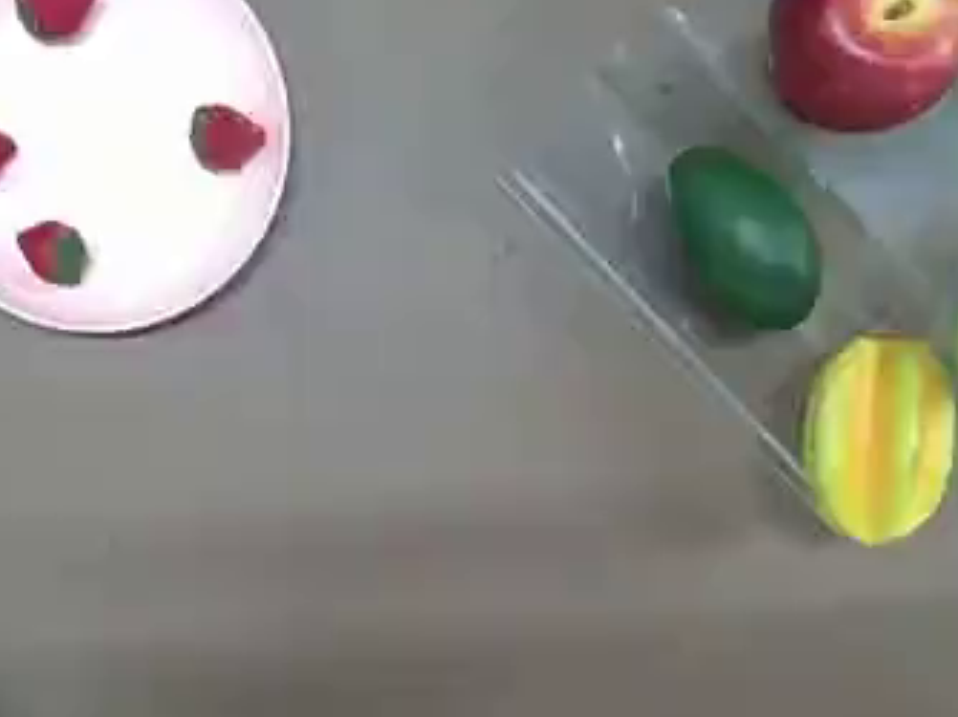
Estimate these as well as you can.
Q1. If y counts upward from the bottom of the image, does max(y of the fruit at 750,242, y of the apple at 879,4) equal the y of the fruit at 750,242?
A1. no

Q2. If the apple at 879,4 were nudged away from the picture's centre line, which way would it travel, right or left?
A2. right

